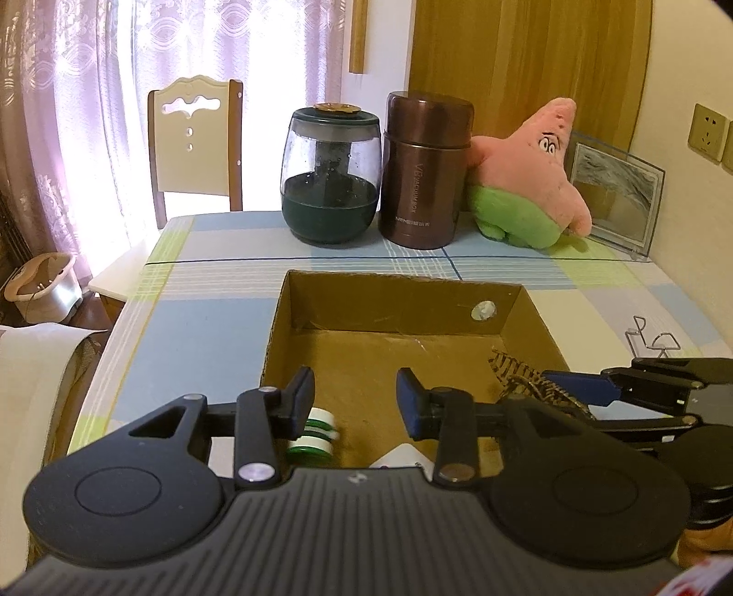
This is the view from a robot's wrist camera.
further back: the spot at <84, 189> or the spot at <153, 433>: spot at <84, 189>
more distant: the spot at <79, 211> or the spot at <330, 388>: spot at <79, 211>
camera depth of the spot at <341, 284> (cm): 28.4
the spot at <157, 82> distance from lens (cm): 93.3
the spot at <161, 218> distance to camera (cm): 110.8
